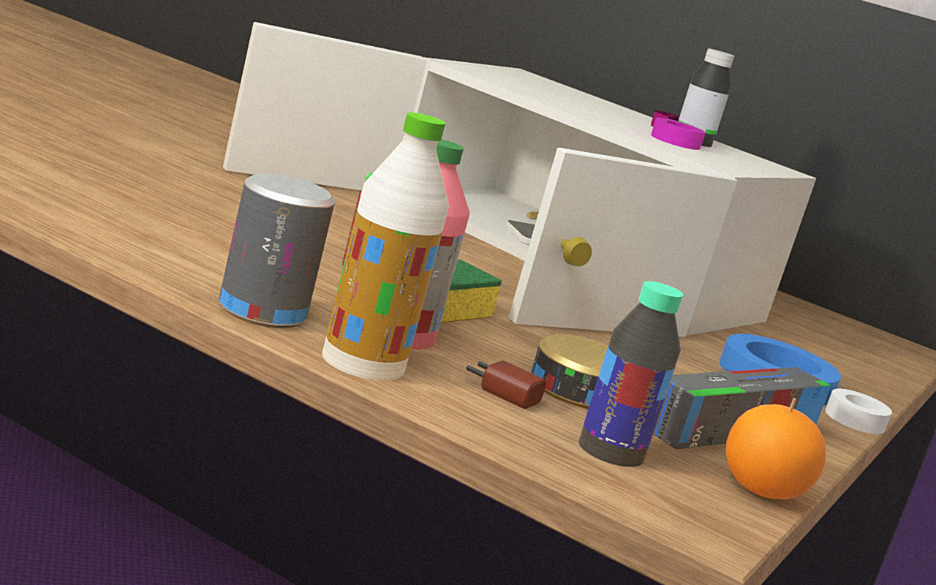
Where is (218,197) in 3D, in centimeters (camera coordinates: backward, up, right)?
(-137.3, 10.0, -26.4)

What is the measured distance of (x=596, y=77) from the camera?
1734mm

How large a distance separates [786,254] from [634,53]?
0.393 meters

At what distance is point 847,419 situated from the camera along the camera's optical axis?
1199 mm

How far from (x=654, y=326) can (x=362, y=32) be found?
108.3 cm

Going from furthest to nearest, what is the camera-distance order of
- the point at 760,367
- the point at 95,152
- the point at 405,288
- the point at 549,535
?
1. the point at 549,535
2. the point at 95,152
3. the point at 760,367
4. the point at 405,288

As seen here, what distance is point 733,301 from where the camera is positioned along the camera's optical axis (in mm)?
1399

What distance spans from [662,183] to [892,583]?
1784 mm

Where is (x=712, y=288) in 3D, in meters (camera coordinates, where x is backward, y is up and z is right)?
(-1.348, 0.004, 0.254)

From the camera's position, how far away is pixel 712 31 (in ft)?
5.410

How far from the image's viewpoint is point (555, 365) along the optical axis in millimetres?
1060

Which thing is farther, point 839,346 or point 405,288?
point 839,346

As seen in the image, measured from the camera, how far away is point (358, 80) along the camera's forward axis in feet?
4.937

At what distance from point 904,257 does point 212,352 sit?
0.911 m

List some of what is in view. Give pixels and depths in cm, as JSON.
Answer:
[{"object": "bottle", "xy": [390, 257], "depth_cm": 97.1}]

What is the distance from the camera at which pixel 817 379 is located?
45.11 inches

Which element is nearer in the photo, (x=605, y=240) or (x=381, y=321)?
(x=381, y=321)

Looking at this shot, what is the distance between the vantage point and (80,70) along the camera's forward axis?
1.804m
